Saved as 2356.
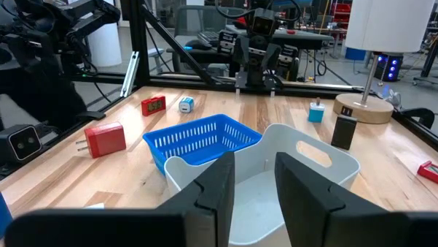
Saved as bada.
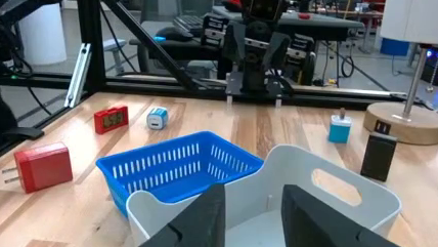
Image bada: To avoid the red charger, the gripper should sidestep right.
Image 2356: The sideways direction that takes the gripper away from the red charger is right.
